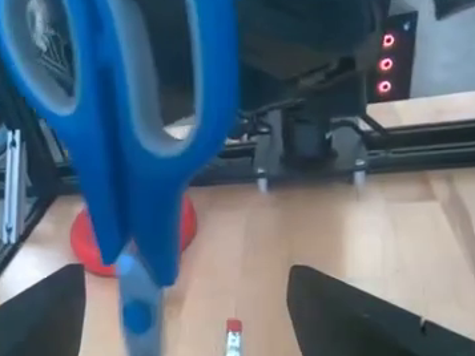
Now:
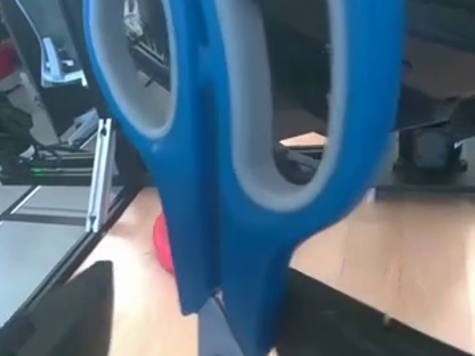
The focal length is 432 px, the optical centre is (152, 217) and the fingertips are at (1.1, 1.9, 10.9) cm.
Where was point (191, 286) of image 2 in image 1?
[108, 238]
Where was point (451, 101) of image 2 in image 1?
[293, 83]
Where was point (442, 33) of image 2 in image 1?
[271, 26]
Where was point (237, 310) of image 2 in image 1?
[147, 249]
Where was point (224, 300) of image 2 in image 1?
[136, 245]
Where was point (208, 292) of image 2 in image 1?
[122, 241]
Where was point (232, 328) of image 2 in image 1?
[145, 266]
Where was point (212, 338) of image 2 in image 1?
[130, 285]
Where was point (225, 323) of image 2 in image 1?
[139, 265]
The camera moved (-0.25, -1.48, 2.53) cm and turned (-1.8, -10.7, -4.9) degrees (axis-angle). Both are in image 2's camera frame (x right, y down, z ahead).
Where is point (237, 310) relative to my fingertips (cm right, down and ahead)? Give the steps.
Match in image 1: (147, 249)
Lens distortion: small
With the camera's turn undone = (147, 249) rotated by (1.8, 10.7, 4.9) degrees = (226, 239)
Disparity in y = 239 - 310 = -71 px
Pixels from centre = 239 - 217 = 22 px
Depth = (focal length * move down - pixels from centre * move ahead) / disparity = (432 * (-1.48) - 22 * 2.53) / (-71) = (-639.36 - 55.66) / (-71) = -695.02 / (-71) = 9.8 cm
Right of the camera = (x - centre x) * depth / focal length = (237 - 152) * 9.8 / 432 = 1.9 cm
Down from the camera = (y - centre y) * depth / focal length = (310 - 217) * 9.8 / 432 = 2.1 cm
From the fingertips = (right, down, depth) - fingertips = (1.9, 2.1, 9.8) - (1.1, 1.9, 10.9) = (0.8, 0.2, -1.1) cm
Would closing now pinch that exact spot? yes
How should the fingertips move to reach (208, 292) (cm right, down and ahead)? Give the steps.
Match in image 1: (122, 241)
Lens distortion: small
With the camera's turn undone = (122, 241) rotated by (1.8, 10.7, 4.9) degrees = (201, 228)
Disparity in y = 228 - 292 = -64 px
Pixels from centre = 228 - 217 = 11 px
Depth = (focal length * move down - pixels from centre * move ahead) / disparity = (432 * (-1.48) - 11 * 2.53) / (-64) = (-639.36 - 27.83) / (-64) = -667.19 / (-64) = 10.4 cm
Right of the camera = (x - centre x) * depth / focal length = (208 - 152) * 10.4 / 432 = 1.3 cm
Down from the camera = (y - centre y) * depth / focal length = (292 - 217) * 10.4 / 432 = 1.8 cm
From the fingertips = (right, down, depth) - fingertips = (1.3, 1.8, 10.4) - (1.1, 1.9, 10.9) = (0.2, -0.1, -0.5) cm
Would closing now pinch that exact spot? yes
